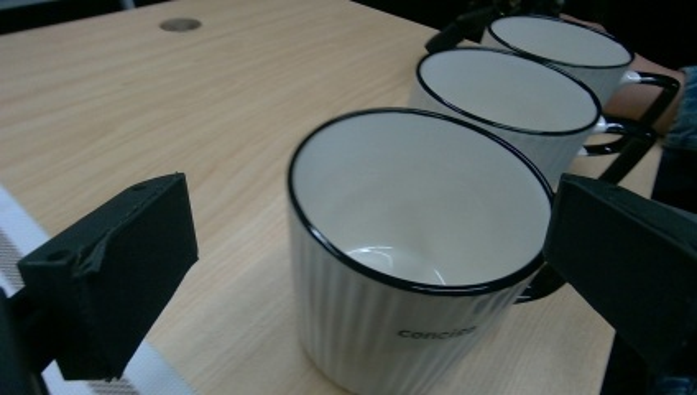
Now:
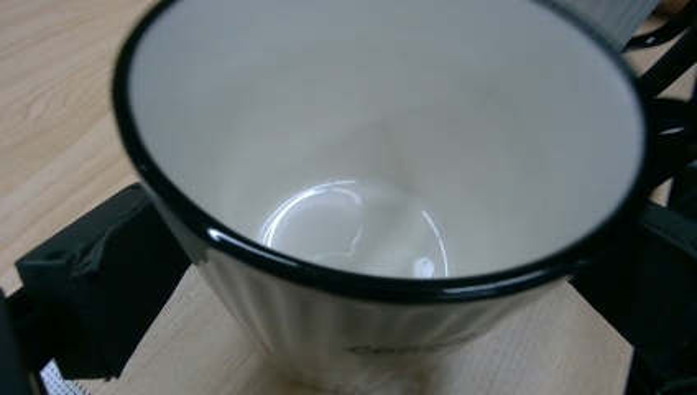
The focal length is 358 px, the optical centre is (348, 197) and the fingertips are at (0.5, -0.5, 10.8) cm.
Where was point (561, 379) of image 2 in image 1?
out of view
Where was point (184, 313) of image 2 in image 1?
[259, 337]
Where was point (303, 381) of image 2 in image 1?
[351, 388]
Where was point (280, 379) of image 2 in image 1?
[332, 388]
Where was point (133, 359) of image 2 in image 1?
[223, 368]
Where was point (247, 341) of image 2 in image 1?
[306, 360]
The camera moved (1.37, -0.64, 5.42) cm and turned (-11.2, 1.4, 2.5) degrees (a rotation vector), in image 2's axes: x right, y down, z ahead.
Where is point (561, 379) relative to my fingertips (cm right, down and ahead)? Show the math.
Match in image 1: out of view, so can't triangulate
Depth by eye ≈ 12.3 cm
Right of the camera = (x − centre x) × depth / focal length = (561 − 348) × 12.3 / 358 = 7.3 cm
Down from the camera = (y − centre y) × depth / focal length = (379 − 197) × 12.3 / 358 = 6.3 cm
Offset = (right, down, depth) − fingertips = (7.3, 6.3, 12.3) − (0.5, -0.5, 10.8) = (6.8, 6.8, 1.5) cm
Between the fingers? no
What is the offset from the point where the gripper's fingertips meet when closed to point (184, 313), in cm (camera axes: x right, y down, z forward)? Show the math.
Match in image 1: (259, 337)
Lens distortion: small
With the camera's turn undone = (259, 337) rotated by (11.2, -1.4, -2.5) degrees = (259, 265)
Parallax in x = 259 − 184 = 75 px
Pixels from centre = 259 − 348 = -89 px
Depth = (focal length × move right − pixels from centre × move ahead) / parallax = (358 × 1.37 − (-89) × 5.42) / 75 = (490.46 − (-482.38)) / 75 = 972.84 / 75 = 13.0 cm
Right of the camera = (x − centre x) × depth / focal length = (184 − 348) × 13.0 / 358 = -6.0 cm
Down from the camera = (y − centre y) × depth / focal length = (313 − 197) × 13.0 / 358 = 4.2 cm
Offset = (right, down, depth) − fingertips = (-6.0, 4.2, 13.0) − (0.5, -0.5, 10.8) = (-6.5, 4.7, 2.2) cm
Between the fingers? no
